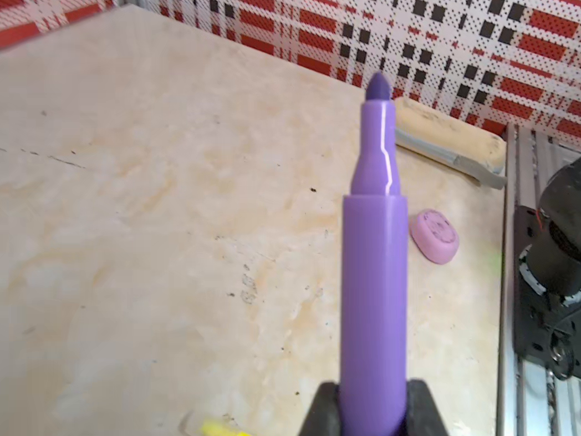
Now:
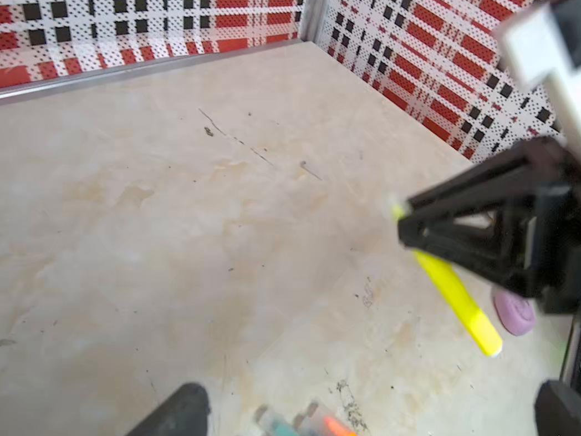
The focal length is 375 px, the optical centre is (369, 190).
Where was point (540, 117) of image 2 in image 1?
[417, 11]
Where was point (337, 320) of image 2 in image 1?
[206, 337]
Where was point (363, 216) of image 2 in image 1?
[229, 191]
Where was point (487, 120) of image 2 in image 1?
[364, 35]
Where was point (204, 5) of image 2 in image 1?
out of view
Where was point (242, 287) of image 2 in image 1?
[50, 349]
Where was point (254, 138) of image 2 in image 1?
[55, 142]
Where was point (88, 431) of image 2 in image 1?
out of view
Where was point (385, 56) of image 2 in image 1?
out of view
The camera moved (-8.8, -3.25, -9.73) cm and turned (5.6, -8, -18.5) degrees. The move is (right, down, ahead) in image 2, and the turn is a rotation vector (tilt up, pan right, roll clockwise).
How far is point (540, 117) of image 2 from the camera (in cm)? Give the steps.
Match in image 1: (417, 11)
Lens distortion: small, but non-square pixels can throw off triangulation
Estimated depth: about 69.1 cm
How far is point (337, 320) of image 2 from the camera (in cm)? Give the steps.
Match in image 1: (206, 337)
Lens distortion: small, but non-square pixels can throw off triangulation
Estimated depth: about 40.6 cm
